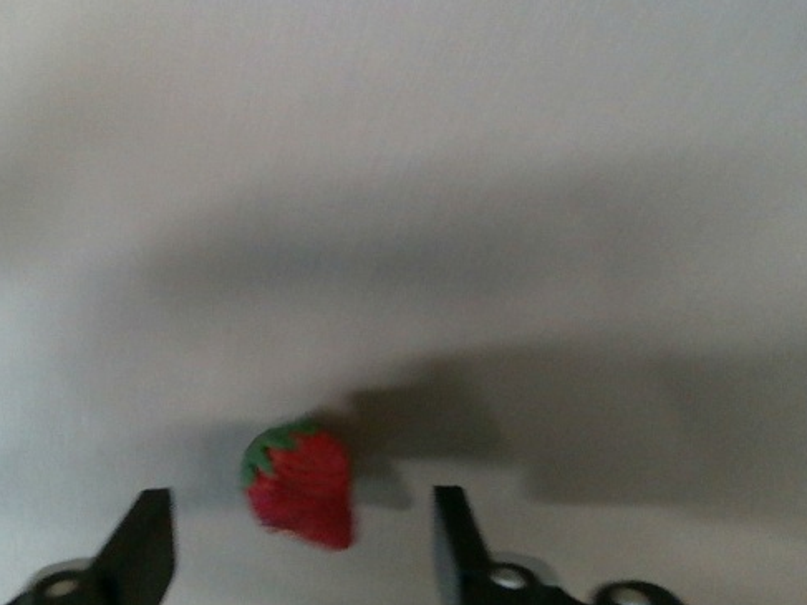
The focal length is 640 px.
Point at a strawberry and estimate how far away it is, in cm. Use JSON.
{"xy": [304, 486], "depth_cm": 17.9}
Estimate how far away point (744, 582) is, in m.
0.152
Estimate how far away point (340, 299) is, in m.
0.180
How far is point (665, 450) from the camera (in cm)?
15.2
